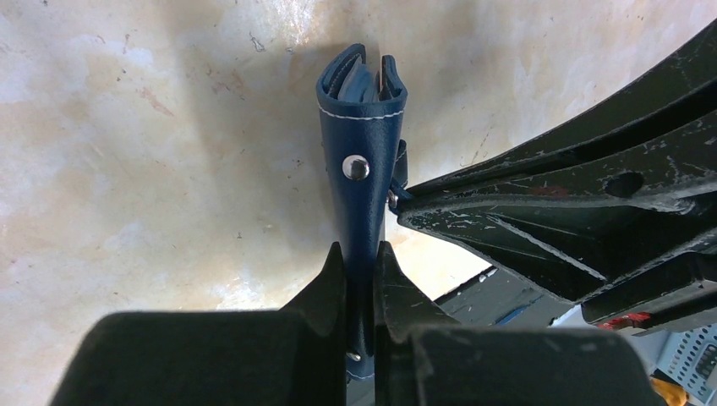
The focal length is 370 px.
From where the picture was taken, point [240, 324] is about 1.6 inches away.
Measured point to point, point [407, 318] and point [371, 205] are 1.2 inches apart.
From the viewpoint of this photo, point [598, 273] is 5.1 inches away.
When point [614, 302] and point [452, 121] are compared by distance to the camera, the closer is point [614, 302].
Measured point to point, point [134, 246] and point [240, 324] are 4.6 inches apart.
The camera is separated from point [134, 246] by 5.3 inches.
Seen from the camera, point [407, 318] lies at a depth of 3.1 inches.
